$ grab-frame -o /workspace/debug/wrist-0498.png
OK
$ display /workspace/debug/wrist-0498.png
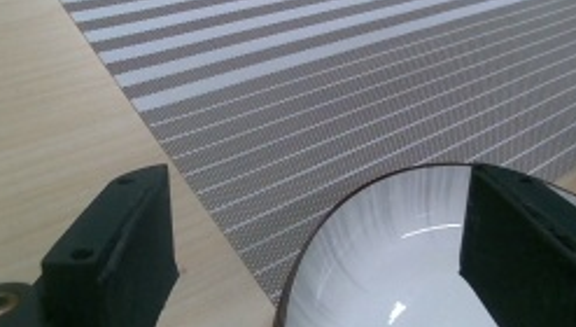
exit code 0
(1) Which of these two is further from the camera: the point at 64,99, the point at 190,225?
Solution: the point at 64,99
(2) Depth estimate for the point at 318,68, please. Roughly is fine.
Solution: 34 centimetres
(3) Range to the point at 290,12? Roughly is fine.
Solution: 37 centimetres
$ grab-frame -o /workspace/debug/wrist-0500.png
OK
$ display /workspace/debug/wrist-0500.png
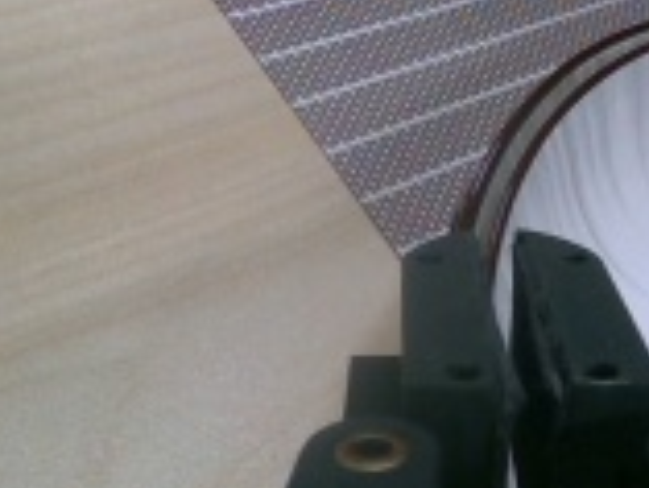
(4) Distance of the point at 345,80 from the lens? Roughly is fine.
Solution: 19 centimetres
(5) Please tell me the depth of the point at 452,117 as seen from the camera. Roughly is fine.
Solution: 19 centimetres
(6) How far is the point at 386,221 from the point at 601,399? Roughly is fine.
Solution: 10 centimetres
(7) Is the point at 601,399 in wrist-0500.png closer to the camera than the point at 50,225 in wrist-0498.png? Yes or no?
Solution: yes
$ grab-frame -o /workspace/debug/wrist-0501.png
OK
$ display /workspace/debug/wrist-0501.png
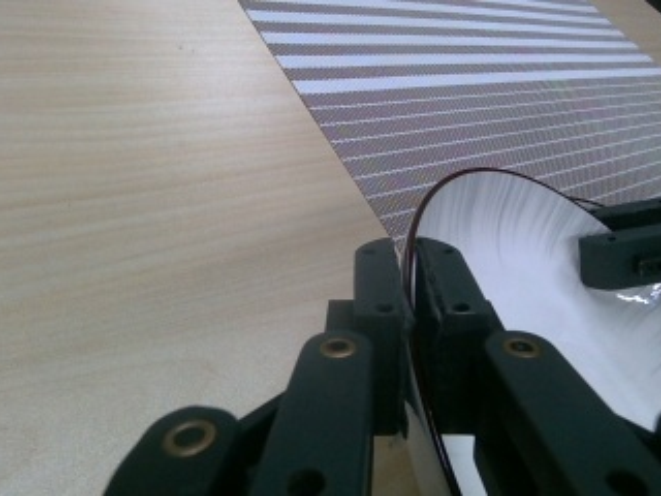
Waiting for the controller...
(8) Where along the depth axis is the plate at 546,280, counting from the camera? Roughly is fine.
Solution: 19 centimetres
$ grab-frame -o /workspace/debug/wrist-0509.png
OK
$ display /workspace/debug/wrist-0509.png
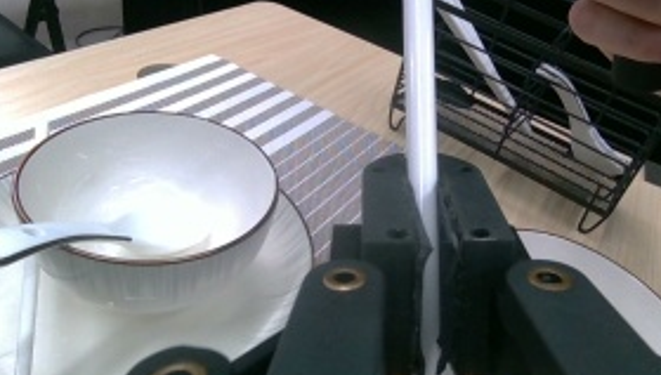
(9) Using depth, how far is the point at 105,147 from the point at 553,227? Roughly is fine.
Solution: 32 centimetres
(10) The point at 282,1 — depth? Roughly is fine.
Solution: 138 centimetres
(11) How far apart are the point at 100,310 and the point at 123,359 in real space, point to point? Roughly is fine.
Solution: 3 centimetres
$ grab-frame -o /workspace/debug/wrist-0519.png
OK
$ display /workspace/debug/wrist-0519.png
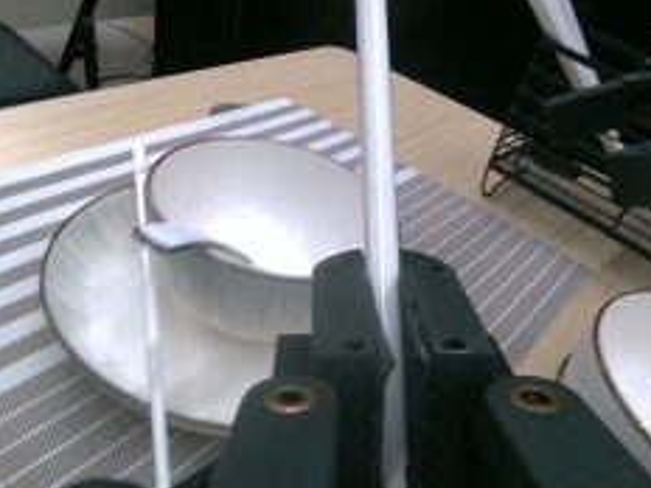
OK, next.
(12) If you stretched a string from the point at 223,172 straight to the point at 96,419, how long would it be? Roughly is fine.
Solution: 13 centimetres
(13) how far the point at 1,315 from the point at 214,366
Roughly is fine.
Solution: 10 centimetres
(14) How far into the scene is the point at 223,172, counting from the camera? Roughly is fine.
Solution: 31 centimetres
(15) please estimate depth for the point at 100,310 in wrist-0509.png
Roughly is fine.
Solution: 27 centimetres
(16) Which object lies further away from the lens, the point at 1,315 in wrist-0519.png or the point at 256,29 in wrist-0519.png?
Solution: the point at 256,29 in wrist-0519.png
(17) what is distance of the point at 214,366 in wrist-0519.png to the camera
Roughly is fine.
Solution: 28 centimetres
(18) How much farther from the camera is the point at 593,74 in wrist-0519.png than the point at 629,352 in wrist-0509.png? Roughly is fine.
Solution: 37 centimetres
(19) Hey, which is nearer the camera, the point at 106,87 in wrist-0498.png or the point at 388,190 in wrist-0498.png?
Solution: the point at 388,190 in wrist-0498.png
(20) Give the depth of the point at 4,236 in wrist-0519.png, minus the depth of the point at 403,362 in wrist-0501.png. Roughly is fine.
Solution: 24 centimetres
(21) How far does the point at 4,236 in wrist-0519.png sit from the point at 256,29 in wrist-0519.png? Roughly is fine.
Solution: 136 centimetres
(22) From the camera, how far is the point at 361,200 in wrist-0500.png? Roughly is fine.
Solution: 18 centimetres
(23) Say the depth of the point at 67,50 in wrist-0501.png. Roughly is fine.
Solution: 22 centimetres
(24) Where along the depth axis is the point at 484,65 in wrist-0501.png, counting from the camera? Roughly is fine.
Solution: 34 centimetres
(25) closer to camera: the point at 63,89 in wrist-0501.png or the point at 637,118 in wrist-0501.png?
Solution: the point at 63,89 in wrist-0501.png
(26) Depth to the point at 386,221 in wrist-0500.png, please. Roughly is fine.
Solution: 17 centimetres
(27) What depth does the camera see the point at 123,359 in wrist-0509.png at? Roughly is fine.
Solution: 25 centimetres
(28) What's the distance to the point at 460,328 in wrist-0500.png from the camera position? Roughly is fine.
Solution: 9 centimetres
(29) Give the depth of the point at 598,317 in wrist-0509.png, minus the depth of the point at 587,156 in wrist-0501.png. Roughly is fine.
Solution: -25 centimetres
